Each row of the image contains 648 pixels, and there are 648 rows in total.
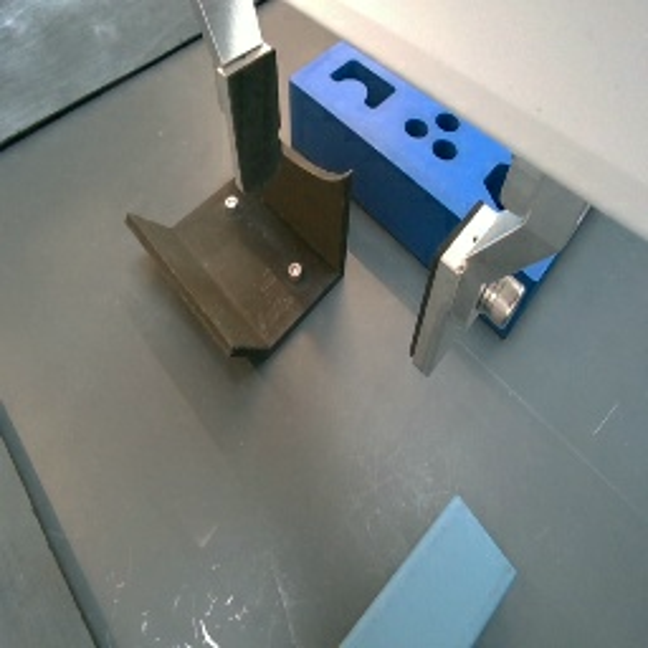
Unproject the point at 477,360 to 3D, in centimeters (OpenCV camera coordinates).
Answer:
(11.1, 1.9, 27.3)

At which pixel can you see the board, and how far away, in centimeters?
(398,158), 28.7 centimeters

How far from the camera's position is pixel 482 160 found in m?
0.29

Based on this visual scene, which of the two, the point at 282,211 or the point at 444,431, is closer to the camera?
the point at 444,431

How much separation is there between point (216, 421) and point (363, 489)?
97 millimetres

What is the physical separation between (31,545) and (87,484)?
0.114 ft

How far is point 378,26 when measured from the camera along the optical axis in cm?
7.8

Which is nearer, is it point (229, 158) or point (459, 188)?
point (459, 188)

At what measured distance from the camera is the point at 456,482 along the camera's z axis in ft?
0.78

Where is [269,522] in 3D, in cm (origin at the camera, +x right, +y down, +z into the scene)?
(-2.7, 8.6, 22.6)

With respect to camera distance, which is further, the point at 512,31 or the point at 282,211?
the point at 282,211

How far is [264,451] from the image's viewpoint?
24.4 cm

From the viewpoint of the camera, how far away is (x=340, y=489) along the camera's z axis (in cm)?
23.5

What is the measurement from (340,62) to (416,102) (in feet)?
0.24

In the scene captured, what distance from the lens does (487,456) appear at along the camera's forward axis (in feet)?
0.80

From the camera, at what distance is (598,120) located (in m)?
0.06

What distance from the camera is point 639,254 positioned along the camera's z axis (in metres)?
0.32

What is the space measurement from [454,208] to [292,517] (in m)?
0.18
